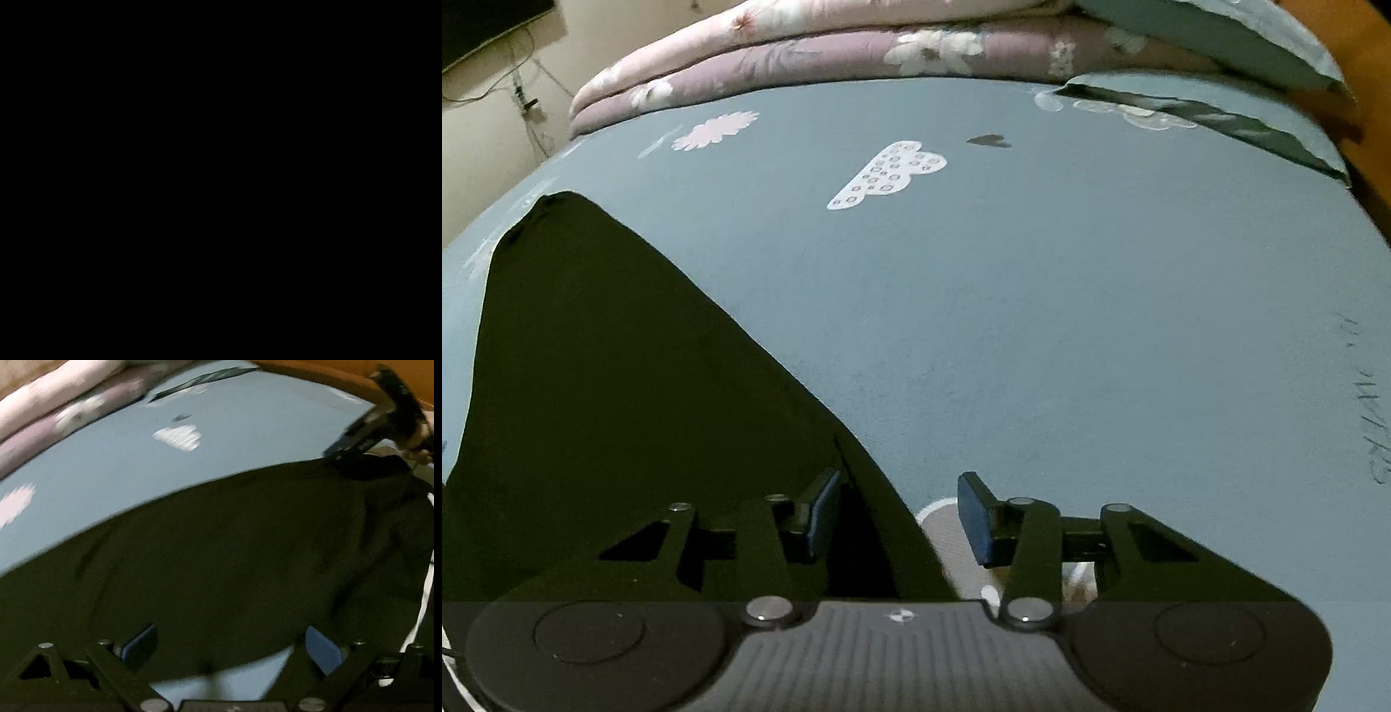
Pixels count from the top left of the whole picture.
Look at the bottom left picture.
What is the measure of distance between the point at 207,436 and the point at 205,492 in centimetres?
19.0

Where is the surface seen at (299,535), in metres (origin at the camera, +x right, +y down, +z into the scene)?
(0.091, -0.001, 0.287)

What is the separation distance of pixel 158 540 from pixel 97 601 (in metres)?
0.10

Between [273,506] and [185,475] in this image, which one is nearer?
[273,506]

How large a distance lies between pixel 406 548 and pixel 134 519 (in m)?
0.34

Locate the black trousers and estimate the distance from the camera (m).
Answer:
[221, 551], 0.286 m

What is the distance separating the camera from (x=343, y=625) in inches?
8.04

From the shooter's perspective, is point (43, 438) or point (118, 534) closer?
point (118, 534)

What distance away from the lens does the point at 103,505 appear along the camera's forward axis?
384 mm

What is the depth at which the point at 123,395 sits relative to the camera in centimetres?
72.0

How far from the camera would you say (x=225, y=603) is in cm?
24.4

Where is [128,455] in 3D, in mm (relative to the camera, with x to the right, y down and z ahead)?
(-173, -159, 486)

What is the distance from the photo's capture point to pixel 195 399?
67.6cm

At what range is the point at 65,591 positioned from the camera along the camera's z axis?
27.5 cm

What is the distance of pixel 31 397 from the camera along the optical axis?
0.55m

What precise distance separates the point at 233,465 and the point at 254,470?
4.5cm

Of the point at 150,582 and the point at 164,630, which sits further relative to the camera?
the point at 150,582

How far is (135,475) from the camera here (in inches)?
16.81
